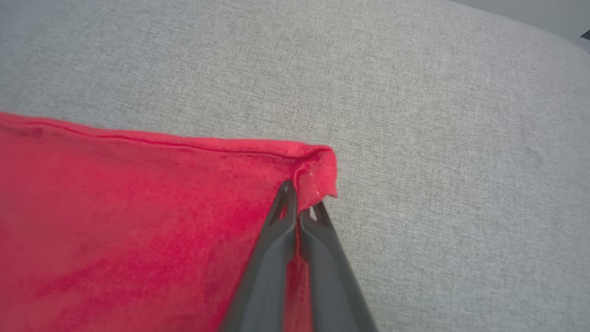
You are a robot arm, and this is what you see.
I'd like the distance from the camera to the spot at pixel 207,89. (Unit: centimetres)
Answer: around 16.4 cm
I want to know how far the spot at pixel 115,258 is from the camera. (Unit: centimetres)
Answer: around 12.4 cm
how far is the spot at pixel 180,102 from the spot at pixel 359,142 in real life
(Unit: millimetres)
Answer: around 119 mm
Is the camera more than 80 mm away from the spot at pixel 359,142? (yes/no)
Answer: yes
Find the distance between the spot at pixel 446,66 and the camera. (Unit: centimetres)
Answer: around 19.8 cm
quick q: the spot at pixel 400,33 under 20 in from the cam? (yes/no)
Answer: yes
